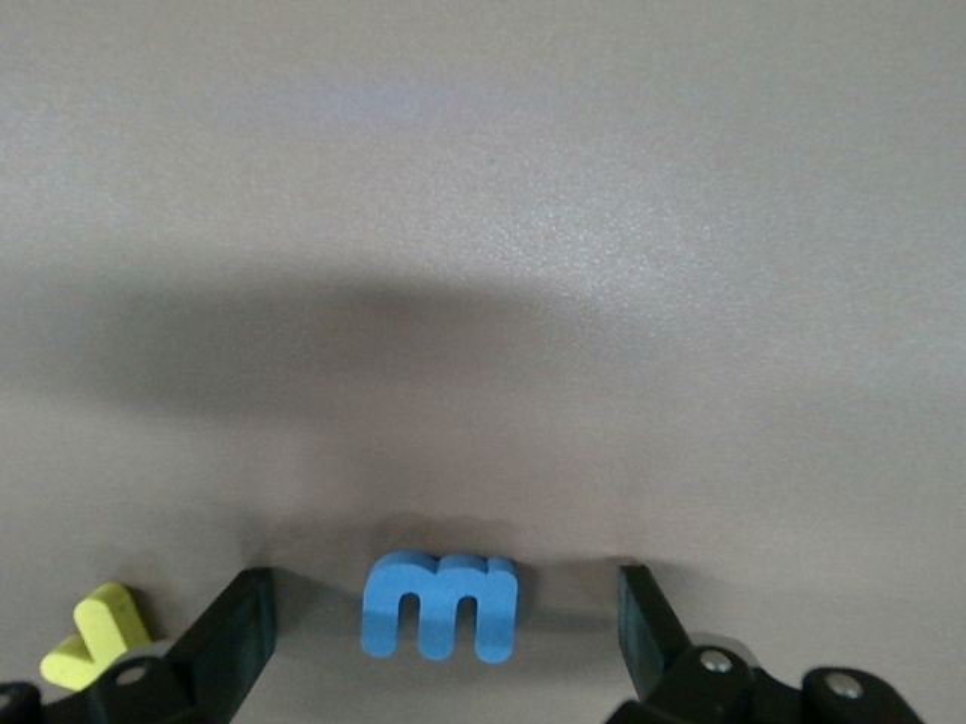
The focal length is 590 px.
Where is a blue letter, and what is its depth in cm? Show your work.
Pixel: (450, 579)
Edge pixels: (436, 659), (442, 559)
Size in pixels = √((442 - 436)² + (659 - 559)²) = 100 px
True size ≈ 2.3 cm
Depth = focal length × true size / size in pixels = 590 × 2.3 / 100 = 13.6 cm
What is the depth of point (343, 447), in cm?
13.6
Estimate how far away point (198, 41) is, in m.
0.122
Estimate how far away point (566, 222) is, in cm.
13.1
